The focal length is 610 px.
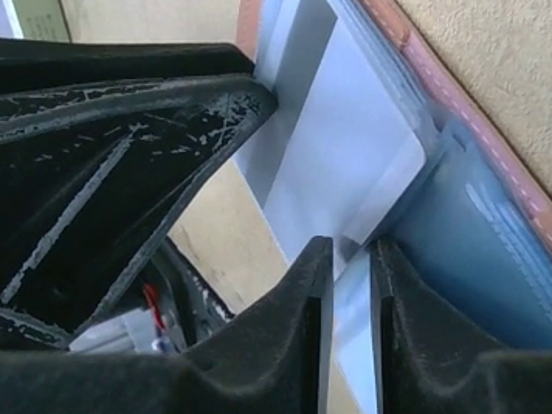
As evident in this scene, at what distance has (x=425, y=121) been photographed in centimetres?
11.1

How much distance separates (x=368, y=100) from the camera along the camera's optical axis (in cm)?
12.3

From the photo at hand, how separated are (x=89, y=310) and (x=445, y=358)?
10.9cm

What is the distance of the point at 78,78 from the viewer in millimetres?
152

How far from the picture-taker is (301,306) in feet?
0.324

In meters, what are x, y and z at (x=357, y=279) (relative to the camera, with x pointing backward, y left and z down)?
(-0.155, -0.021, 0.018)

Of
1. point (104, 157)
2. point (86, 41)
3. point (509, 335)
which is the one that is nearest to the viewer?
point (509, 335)

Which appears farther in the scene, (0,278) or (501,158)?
(0,278)

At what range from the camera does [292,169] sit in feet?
0.546

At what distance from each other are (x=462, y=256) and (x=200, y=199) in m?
0.207

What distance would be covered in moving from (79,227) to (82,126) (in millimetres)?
27

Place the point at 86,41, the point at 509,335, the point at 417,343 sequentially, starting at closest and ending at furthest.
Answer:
1. the point at 417,343
2. the point at 509,335
3. the point at 86,41

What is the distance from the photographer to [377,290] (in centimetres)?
11.2

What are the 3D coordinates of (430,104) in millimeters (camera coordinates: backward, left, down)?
(-111, -29, -19)

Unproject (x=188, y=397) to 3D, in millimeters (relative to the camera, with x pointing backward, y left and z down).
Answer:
(-37, 5, 11)

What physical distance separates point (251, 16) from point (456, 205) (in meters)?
0.094

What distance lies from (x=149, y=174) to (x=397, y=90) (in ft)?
0.230

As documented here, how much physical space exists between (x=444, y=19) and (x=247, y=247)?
0.172m

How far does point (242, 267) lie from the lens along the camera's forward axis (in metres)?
0.281

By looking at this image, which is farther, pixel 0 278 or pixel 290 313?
pixel 0 278

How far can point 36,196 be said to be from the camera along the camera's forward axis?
0.147 m

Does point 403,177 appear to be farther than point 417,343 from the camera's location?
Yes

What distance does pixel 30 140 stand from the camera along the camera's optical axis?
0.138 m
